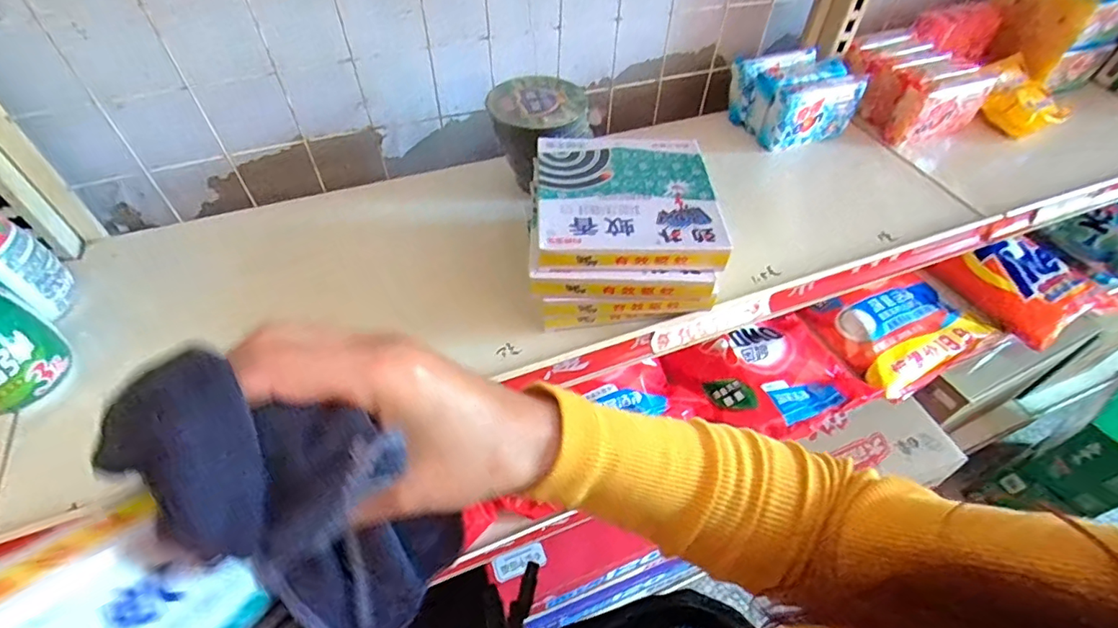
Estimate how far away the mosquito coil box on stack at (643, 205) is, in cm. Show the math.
Edge pixels: (531, 220), (725, 224)
True size ≈ 15.8 cm
Apparent size = √((725 - 531)² + (224 - 220)²) = 194 px
Focal length ≈ 530 px
Distance from the camera = focal length · true size / apparent size = 530 · 15.8 / 194 = 43.2 cm
